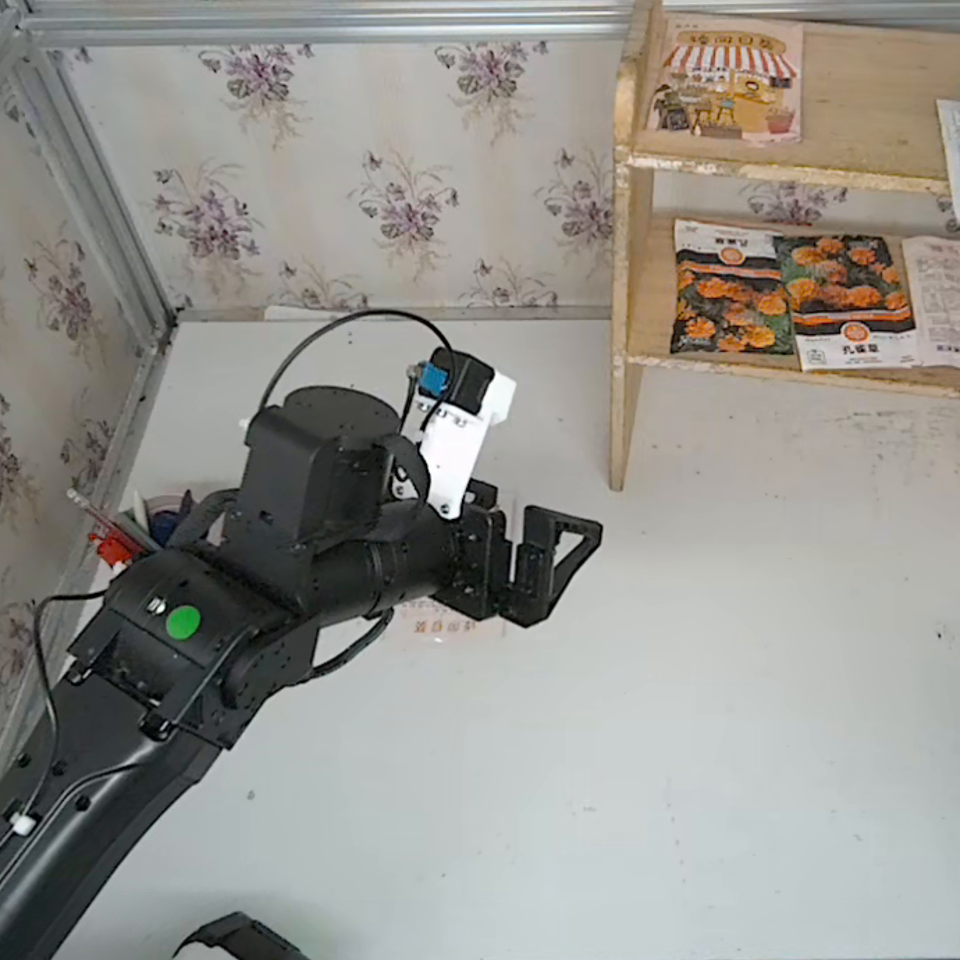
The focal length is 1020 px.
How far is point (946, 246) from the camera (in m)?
0.98
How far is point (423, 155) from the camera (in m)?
1.11
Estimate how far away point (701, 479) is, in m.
1.08
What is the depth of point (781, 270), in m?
0.96
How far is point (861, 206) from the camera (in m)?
1.18
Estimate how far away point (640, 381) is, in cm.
116.7
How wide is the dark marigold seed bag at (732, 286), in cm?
11.4
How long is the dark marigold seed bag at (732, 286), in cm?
16.1
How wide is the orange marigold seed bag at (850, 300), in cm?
11.5
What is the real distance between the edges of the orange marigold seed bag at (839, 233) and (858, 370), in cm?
16.1
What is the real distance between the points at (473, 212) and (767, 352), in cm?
43.3
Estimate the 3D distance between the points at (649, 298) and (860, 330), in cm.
19.6
